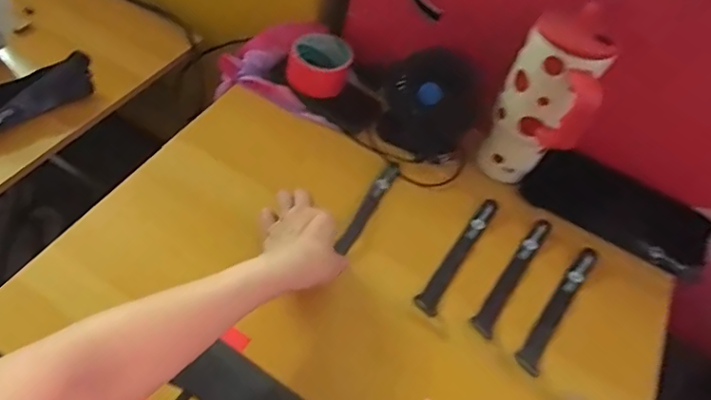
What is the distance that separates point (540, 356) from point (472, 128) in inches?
11.47

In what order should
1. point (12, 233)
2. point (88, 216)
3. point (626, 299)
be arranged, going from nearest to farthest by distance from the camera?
point (88, 216) < point (626, 299) < point (12, 233)

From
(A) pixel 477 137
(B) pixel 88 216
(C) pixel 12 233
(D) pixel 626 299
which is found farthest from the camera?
(C) pixel 12 233

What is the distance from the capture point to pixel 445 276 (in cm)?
64.5

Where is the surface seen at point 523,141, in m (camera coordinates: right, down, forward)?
(0.201, -0.075, 0.718)

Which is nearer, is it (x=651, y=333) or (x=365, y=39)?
(x=651, y=333)

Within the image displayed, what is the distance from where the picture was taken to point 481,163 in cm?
75.7

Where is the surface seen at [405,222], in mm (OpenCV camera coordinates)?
(56, 26, 684)

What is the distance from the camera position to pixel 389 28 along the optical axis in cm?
78.9

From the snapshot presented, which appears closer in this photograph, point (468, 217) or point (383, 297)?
point (383, 297)

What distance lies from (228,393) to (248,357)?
0.128 feet

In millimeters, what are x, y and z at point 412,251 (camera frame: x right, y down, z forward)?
(61, 57, 656)

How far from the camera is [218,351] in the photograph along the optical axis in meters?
0.533

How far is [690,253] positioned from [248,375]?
55.5 cm

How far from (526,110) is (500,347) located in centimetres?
26.6

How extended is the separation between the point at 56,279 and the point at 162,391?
0.186 metres

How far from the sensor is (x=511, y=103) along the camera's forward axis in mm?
684

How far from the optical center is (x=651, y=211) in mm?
764

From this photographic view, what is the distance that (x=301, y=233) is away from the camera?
549 mm

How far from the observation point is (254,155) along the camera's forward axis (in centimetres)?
66.3

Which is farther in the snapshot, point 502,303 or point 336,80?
point 336,80

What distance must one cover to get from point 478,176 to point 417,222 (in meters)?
0.125

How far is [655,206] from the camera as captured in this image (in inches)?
29.99
